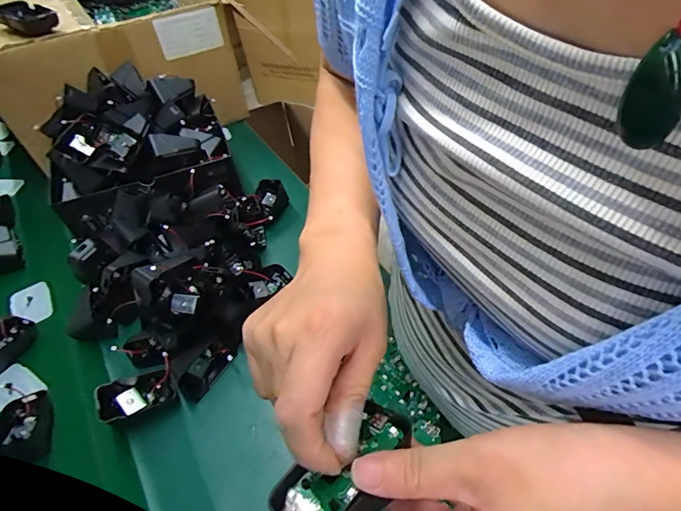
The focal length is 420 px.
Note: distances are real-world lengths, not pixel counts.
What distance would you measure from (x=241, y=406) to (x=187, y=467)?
72 mm

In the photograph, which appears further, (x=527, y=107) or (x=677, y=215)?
(x=527, y=107)

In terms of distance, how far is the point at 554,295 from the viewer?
0.171 meters

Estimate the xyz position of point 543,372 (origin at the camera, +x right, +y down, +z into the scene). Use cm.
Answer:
(8.6, 5.0, 17.0)

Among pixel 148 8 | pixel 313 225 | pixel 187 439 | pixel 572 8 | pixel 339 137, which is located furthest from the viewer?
pixel 148 8

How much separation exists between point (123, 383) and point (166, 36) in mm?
546

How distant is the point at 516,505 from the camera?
0.147 m

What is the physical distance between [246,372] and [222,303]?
0.089 m

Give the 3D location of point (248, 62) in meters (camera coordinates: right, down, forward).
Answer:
(-0.456, -0.971, 2.149)

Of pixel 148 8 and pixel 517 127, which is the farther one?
pixel 148 8

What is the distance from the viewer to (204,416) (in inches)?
17.77

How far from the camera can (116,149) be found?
0.596 meters

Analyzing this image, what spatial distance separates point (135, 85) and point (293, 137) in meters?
0.676

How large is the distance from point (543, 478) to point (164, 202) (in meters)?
0.527

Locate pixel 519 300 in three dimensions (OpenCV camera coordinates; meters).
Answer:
(0.083, 0.021, 0.187)

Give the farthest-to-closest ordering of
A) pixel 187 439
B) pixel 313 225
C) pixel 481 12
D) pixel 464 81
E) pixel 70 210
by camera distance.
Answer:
pixel 70 210 → pixel 187 439 → pixel 313 225 → pixel 464 81 → pixel 481 12

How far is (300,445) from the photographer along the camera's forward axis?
0.182m

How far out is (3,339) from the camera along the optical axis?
1.807 ft

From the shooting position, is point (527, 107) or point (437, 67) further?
point (437, 67)

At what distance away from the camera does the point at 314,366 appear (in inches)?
7.29

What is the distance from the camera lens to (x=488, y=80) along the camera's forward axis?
162 mm

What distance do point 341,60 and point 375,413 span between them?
0.774 feet

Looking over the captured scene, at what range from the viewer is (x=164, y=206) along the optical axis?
553mm
